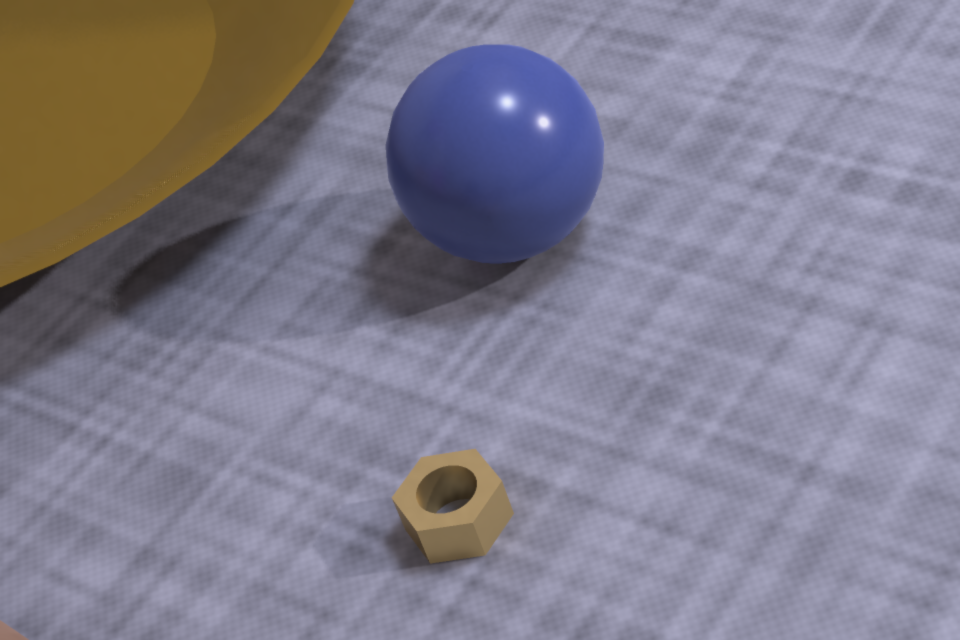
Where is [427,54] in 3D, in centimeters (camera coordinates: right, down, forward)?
(-1.1, -5.7, 42.7)

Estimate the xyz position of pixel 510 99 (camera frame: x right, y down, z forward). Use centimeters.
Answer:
(0.5, -3.8, 34.5)

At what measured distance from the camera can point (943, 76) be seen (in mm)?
378

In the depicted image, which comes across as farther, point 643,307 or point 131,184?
point 131,184

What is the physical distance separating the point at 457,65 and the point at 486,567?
9.1 cm

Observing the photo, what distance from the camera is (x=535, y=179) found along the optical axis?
34.5 centimetres

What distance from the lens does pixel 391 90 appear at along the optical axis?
421 mm

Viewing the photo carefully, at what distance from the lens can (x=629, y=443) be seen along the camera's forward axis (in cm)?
33.0

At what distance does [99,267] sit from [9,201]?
3.2cm

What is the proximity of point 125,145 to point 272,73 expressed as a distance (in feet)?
0.132

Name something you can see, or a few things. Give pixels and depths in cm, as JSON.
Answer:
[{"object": "ball", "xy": [494, 153], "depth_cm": 34.3}]

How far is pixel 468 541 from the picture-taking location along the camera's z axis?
0.318m

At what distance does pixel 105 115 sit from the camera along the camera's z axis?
0.434m

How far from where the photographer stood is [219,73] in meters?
0.431

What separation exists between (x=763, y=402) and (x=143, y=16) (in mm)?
199

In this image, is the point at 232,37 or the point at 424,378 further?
the point at 232,37

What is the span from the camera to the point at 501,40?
16.69 inches
